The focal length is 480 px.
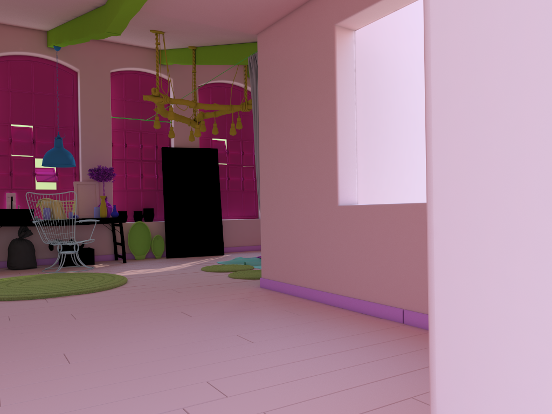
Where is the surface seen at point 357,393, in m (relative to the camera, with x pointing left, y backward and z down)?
(-0.39, -2.31, 0.87)

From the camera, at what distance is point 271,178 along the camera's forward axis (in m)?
5.33

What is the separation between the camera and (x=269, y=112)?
5338 mm

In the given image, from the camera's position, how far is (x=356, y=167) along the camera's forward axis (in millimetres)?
4466

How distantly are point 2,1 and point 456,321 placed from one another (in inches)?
249

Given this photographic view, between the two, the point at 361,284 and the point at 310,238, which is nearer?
the point at 361,284

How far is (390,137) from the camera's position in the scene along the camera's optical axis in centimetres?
481

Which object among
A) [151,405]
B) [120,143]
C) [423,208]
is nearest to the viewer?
[151,405]

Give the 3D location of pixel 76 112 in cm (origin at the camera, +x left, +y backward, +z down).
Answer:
(371, -889, -185)

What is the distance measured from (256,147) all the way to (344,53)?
164 cm

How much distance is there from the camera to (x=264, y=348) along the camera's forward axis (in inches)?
122

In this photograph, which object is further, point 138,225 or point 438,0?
point 138,225

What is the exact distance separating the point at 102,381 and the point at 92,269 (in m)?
5.41

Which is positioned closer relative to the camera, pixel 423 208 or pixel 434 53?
pixel 434 53

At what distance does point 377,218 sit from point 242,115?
290 inches

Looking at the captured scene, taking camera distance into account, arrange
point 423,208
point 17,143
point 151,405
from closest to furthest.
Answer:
point 151,405 → point 423,208 → point 17,143

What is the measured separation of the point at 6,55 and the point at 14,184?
2.23 m

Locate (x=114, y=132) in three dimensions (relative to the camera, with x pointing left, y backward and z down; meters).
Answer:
(3.13, -9.27, -1.54)

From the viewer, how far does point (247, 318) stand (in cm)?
395

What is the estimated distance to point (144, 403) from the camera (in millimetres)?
2231

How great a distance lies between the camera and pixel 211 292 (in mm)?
5266

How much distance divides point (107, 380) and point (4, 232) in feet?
21.9

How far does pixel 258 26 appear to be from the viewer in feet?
17.3
